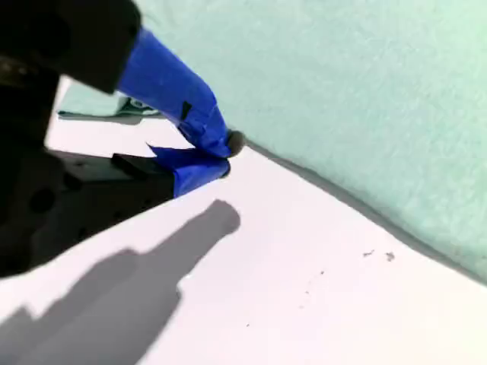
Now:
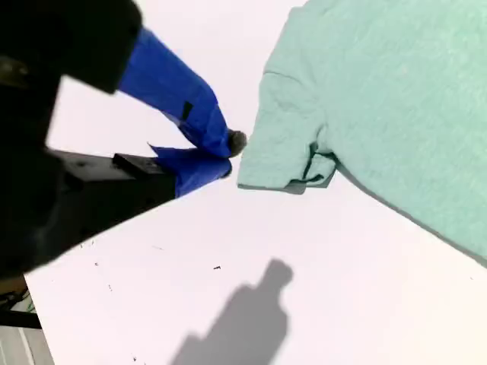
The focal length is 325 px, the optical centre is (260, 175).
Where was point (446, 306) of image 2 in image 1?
[255, 217]
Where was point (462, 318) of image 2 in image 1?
[265, 224]
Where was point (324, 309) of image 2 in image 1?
[147, 231]
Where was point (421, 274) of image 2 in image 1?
[242, 196]
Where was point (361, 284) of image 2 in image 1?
[190, 208]
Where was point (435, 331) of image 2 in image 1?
[242, 237]
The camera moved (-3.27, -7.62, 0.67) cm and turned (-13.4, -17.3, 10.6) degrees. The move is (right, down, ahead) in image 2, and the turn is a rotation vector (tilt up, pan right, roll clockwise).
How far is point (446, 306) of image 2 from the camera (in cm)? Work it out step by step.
Match in image 1: (255, 217)
Lens distortion: too large to triangulate
Estimated depth ≈ 13.7 cm
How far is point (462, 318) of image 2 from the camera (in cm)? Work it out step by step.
Match in image 1: (265, 224)
Lens distortion: too large to triangulate
Estimated depth ≈ 13.3 cm
